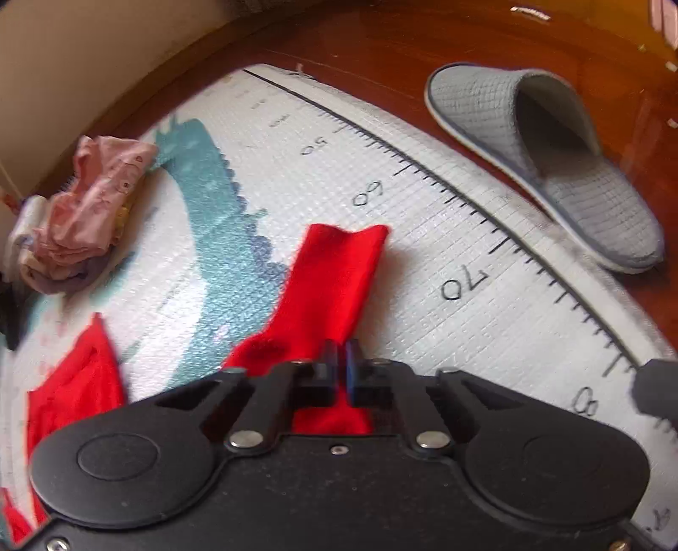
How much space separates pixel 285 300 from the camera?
0.578ft

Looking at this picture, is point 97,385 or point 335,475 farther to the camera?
point 97,385

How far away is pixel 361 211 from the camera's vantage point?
22.7cm

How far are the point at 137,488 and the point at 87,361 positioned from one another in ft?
1.019

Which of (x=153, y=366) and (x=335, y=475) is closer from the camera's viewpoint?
(x=335, y=475)

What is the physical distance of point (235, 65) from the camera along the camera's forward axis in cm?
66.2

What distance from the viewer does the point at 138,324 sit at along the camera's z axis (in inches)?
9.83

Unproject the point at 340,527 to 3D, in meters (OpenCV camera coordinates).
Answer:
(0.000, 0.041, 0.040)

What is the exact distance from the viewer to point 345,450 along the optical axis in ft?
0.198

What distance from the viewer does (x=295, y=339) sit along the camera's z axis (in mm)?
165

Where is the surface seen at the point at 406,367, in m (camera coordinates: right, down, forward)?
(0.023, 0.032, 0.104)

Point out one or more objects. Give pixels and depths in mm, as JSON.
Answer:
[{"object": "mat", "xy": [424, 237], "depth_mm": 197}, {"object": "red sock", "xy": [335, 280], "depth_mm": 184}, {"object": "grey slipper", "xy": [551, 169], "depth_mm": 182}]

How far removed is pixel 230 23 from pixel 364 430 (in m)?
1.410

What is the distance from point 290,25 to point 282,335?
107.4 cm

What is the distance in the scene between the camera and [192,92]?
0.660 m

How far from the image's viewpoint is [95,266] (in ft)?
1.085

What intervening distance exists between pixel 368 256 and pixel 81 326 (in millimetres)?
362

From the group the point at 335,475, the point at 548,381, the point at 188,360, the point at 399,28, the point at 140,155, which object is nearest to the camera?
the point at 335,475
